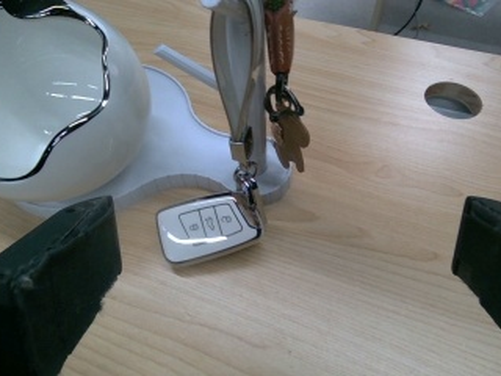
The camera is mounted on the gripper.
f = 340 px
[request] The fob length? Use a full sentence.
[reply] Lengthwise, the fob comes in at around 6.6 centimetres.
[request] camera to the fob distance pls
Use a full sentence.
[reply] The fob is at a depth of 21.7 centimetres.
[request] Please work out how wide the fob is. Use a full sentence.
[reply] The width across the fob works out to 3.8 centimetres.
[request] If I'm looking through this camera, how far away is the glossy bowl? Use a full sentence.
[reply] The distance from the camera to the glossy bowl is 25.7 centimetres.
